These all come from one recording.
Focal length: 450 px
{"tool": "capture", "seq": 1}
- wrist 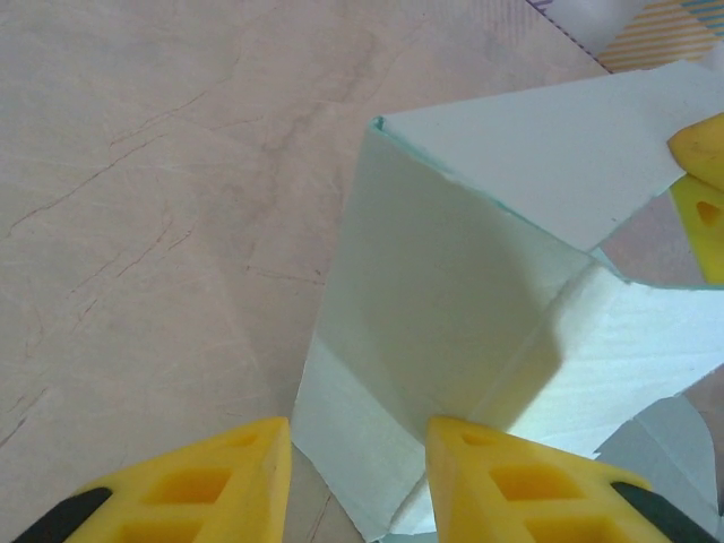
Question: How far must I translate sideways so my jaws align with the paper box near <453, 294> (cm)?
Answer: right 1.5

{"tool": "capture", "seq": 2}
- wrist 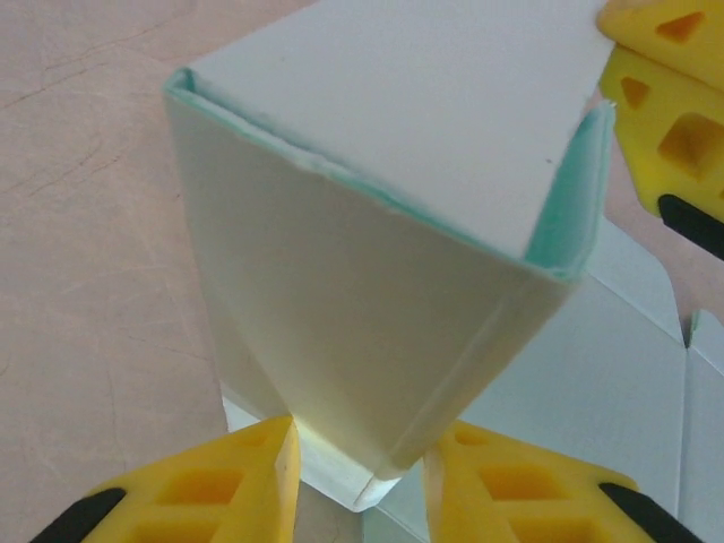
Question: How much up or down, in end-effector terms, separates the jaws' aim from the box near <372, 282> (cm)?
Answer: up 4.9

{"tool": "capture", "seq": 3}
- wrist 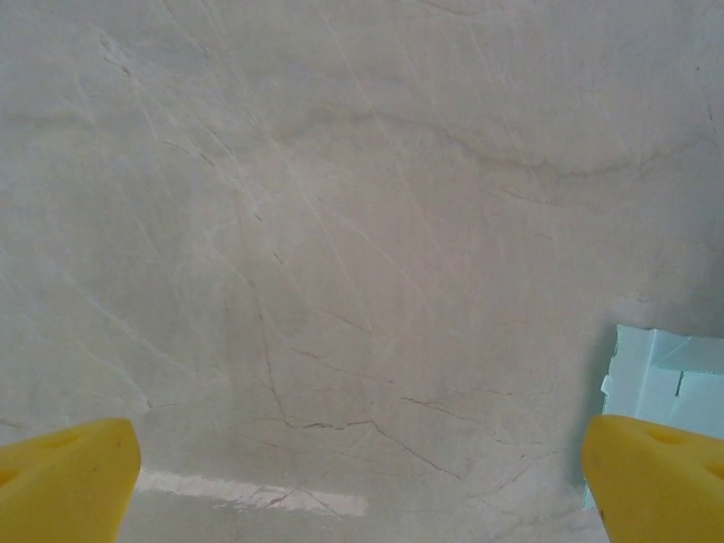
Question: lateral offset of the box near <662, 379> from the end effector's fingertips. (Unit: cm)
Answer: right 18.2

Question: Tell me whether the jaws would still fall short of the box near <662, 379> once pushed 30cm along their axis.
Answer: No.

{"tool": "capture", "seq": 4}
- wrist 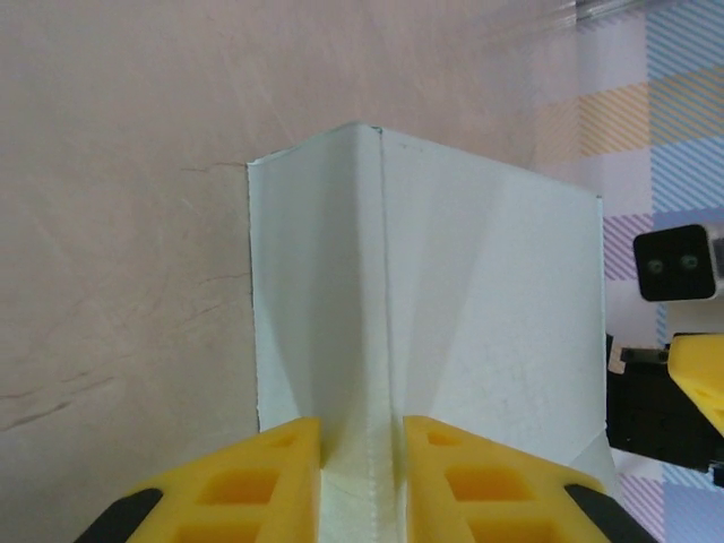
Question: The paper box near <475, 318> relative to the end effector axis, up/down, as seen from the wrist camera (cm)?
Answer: up 1.1

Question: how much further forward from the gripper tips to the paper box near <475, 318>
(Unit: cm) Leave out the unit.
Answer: 3.0

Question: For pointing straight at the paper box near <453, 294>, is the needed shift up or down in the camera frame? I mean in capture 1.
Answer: up

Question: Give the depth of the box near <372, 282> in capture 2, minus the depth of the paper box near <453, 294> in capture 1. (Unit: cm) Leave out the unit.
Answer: -2.3

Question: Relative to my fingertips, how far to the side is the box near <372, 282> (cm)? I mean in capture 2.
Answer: right 0.1

